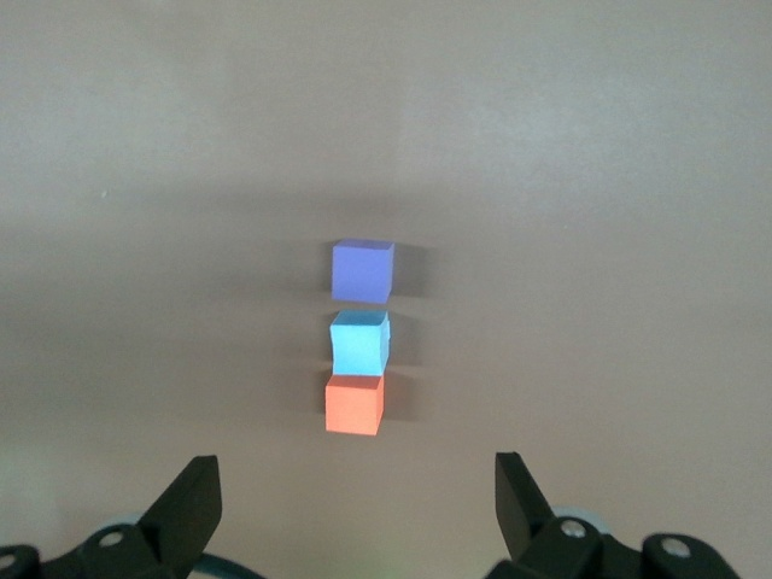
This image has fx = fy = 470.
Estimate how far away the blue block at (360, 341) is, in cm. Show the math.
True span ≈ 7.8 cm
Opposite edges: (360, 310), (360, 374)
Apparent span = 374 − 310 = 64 px
Distance from the camera = focal length × true span / apparent span = 470 × 7.8 / 64 = 57.3 cm
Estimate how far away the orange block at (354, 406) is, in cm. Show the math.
True span ≈ 6.8 cm
Opposite edges: (354, 376), (354, 433)
Apparent span = 433 − 376 = 57 px
Distance from the camera = focal length × true span / apparent span = 470 × 6.8 / 57 = 56.1 cm
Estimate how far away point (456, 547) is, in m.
0.67
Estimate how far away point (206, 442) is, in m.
0.68
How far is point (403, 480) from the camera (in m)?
0.65
